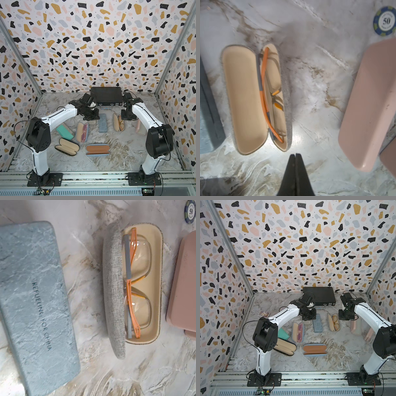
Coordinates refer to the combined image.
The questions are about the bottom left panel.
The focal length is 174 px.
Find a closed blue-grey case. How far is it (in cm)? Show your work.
Position in the image: (28, 307)
Endpoints: (13, 224), (49, 393)
Span in the image = √((49 - 13)² + (393 - 224)²) = 173 px
True span ≈ 15.5 cm
Depth = focal length · true span / span in the image = 174 · 15.5 / 173 = 15.6 cm
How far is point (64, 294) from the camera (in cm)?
17.1
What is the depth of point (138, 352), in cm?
31.6
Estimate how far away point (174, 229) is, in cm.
31.1
